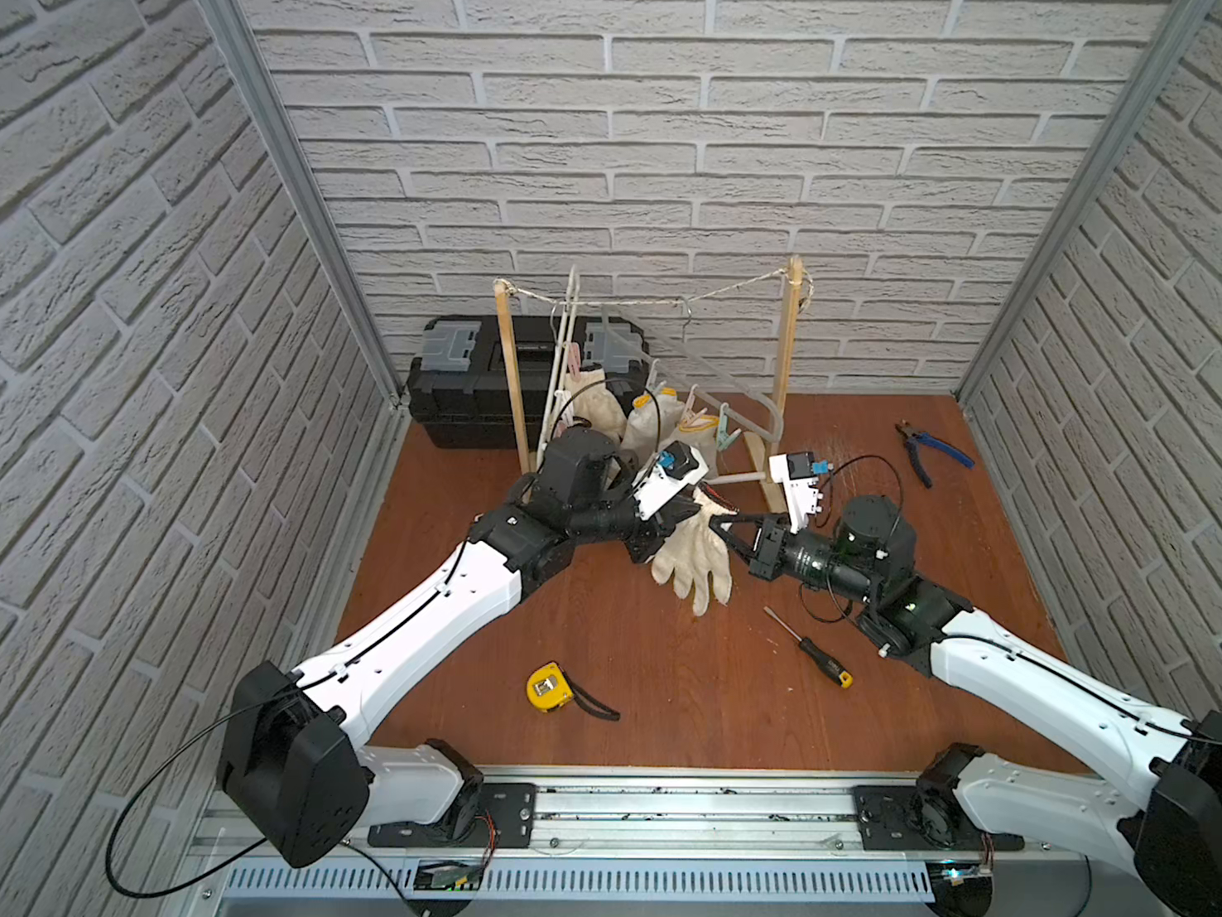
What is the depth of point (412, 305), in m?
1.119
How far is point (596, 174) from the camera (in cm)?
92.7
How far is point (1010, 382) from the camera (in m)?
1.125
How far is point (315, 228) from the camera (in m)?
0.957
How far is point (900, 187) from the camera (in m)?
0.939
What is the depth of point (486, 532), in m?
0.555
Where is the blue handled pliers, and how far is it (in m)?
(914, 439), 1.147 m
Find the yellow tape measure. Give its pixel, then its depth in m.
(549, 686), 0.832 m
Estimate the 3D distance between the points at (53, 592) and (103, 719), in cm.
15.3
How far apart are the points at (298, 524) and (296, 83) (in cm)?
63.7
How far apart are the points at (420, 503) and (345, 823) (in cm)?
66.1
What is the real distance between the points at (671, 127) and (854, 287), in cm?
43.8
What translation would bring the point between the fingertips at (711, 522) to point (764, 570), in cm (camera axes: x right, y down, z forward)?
4.9, 4.3, -8.3
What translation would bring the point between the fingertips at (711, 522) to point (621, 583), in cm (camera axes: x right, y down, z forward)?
-12.2, 12.5, 22.3
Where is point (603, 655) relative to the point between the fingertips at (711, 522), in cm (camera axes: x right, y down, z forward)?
-14.4, 21.5, 15.0
